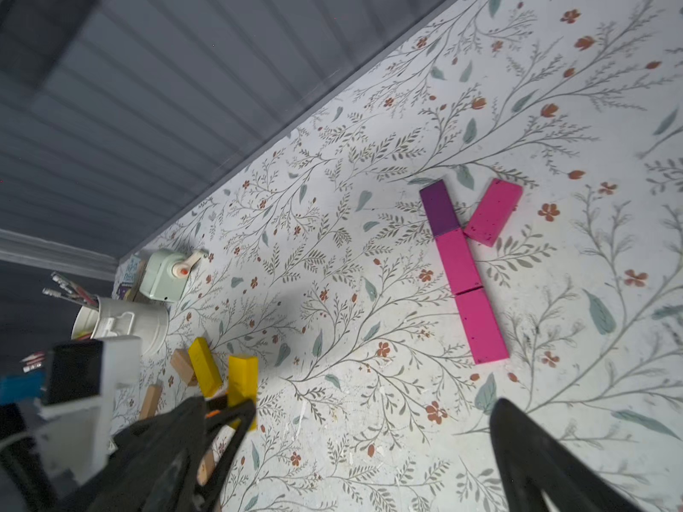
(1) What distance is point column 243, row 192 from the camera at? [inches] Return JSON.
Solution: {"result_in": 22.0}
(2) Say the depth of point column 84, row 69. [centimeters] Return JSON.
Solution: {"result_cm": 41.8}
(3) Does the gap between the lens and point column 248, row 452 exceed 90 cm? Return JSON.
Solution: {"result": false}
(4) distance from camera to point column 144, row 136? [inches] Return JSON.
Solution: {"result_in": 20.6}
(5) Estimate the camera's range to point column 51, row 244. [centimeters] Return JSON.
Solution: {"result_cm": 73.0}
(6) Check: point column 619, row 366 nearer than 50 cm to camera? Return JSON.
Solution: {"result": true}
